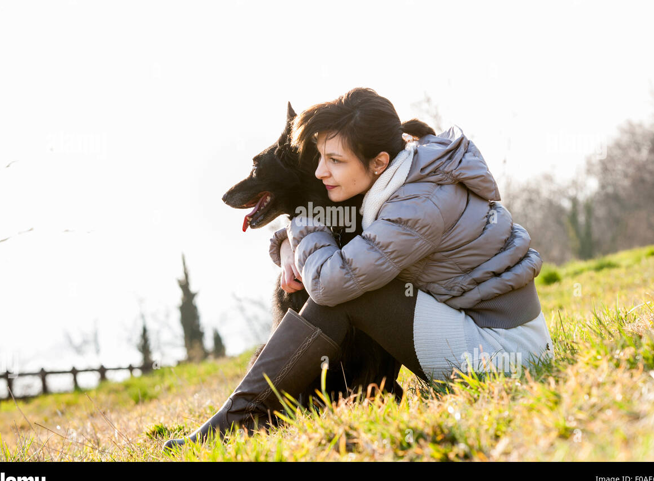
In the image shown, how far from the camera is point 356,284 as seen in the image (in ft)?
7.00

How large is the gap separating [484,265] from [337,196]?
727mm

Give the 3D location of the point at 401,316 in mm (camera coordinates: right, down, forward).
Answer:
(297, 301, 2208)

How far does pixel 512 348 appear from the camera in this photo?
2218 mm

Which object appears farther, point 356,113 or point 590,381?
point 356,113

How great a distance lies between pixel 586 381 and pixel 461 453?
1.44 ft

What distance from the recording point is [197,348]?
577 inches

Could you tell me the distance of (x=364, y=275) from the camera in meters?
2.12

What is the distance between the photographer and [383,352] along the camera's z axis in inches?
100

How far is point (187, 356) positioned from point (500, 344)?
12372 millimetres

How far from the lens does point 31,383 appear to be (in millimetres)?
14974

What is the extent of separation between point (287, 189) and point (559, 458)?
77.5 inches

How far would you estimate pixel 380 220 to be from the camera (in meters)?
2.17

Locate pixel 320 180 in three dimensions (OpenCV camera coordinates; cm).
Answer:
(-3, -30, 282)

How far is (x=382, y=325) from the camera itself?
7.37 feet

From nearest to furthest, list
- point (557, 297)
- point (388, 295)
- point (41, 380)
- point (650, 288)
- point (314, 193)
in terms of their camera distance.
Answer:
point (388, 295), point (314, 193), point (650, 288), point (557, 297), point (41, 380)

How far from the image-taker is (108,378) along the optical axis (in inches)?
596

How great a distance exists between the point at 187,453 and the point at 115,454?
81 cm

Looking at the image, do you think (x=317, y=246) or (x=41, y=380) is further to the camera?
(x=41, y=380)

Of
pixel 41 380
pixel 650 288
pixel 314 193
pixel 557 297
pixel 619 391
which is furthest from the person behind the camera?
pixel 41 380

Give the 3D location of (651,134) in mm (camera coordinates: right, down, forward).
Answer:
(13739, -4470, 23607)

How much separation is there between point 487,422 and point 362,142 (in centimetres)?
131

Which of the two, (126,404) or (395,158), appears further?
(126,404)
